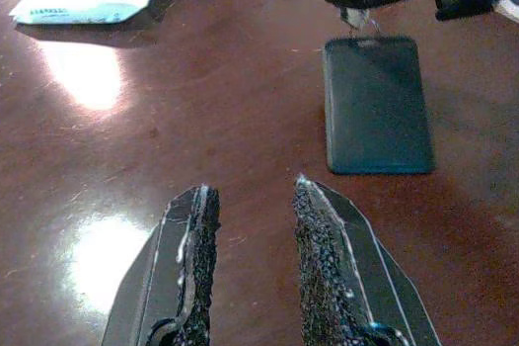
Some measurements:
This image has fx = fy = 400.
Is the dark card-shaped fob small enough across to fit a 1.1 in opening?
No.

